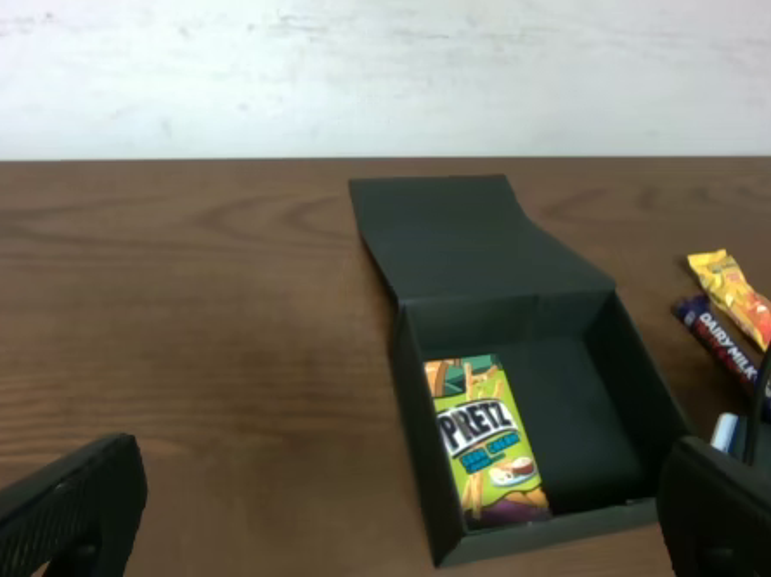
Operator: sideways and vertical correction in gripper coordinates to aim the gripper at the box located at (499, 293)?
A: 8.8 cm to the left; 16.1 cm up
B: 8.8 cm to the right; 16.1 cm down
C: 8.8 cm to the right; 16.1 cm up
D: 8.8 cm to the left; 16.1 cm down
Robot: B
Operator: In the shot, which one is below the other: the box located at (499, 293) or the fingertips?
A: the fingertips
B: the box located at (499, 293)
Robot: A
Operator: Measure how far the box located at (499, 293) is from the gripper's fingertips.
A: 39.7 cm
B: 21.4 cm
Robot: A
